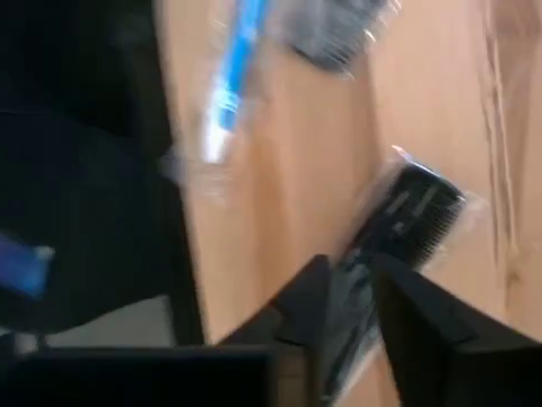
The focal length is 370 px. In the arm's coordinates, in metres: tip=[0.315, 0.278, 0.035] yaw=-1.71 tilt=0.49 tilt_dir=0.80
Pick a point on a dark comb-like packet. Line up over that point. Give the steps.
Dark comb-like packet: pixel (411, 221)
Going straight down, the gripper lands at: (378, 249)
Error right in the image ≈ 0.012 m
Error up in the image ≈ 0.011 m
Image right, in the arm's axes = (cos(yaw), sin(yaw)) = (cos(-1.71), sin(-1.71)) = (-0.139, -0.990)
Image up, in the arm's axes = (-sin(yaw), cos(yaw)) = (0.990, -0.139)
Move = error right × image right + error up × image up = 0.012 × (-0.139, -0.990) + 0.011 × (0.990, -0.139) = (0.009, -0.013) m
Target = tip + move = (0.315, 0.278) + (0.009, -0.013) = (0.324, 0.265) m
Distance to move = √(0.009² + (-0.013)²) = 0.016 m
Lined up already (within 0.02 m)? 0.016 < 0.02, so yes
